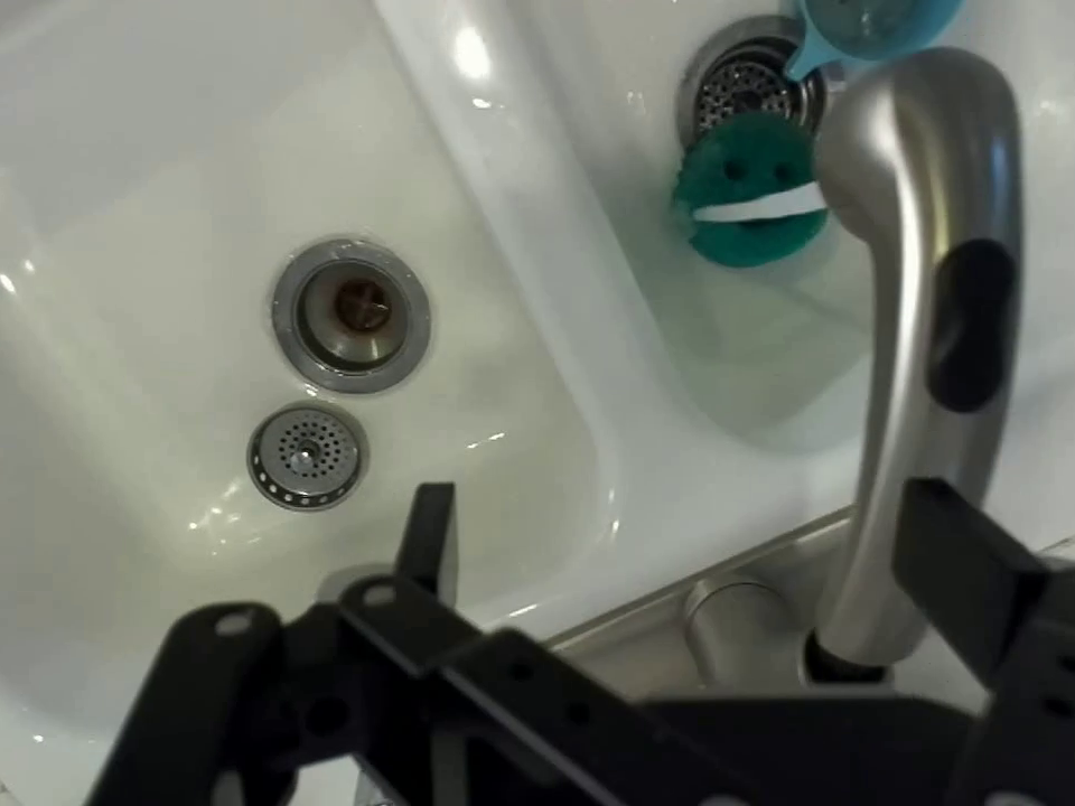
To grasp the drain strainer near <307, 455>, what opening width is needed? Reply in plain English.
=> I'd put it at 8.2 cm.
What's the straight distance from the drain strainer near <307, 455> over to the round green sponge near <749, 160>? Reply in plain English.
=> 36.9 cm or so.
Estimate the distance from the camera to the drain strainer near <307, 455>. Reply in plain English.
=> 60.4 cm or so.
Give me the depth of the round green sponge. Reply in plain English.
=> I'd say 53.3 cm.
